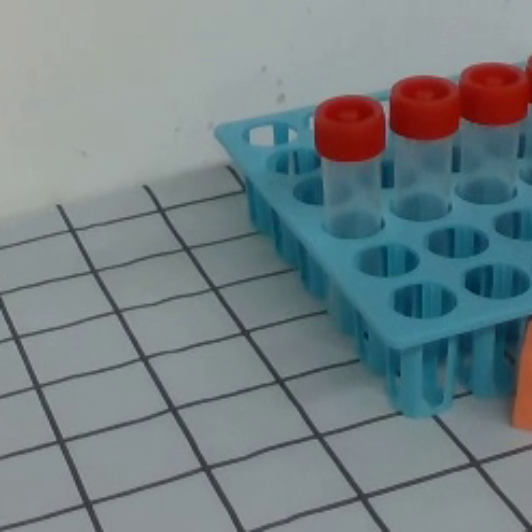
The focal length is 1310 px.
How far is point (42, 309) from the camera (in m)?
0.582
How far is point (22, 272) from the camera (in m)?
0.609
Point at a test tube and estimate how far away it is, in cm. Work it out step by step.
Pixel: (350, 126)
Endpoints: (350, 98), (350, 238)
Size in the image = 238 - 98 = 140 px
Real size ≈ 5.8 cm
Depth = focal length · real size / size in the image = 1310 · 5.8 / 140 = 54.3 cm
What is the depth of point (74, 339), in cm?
56.1
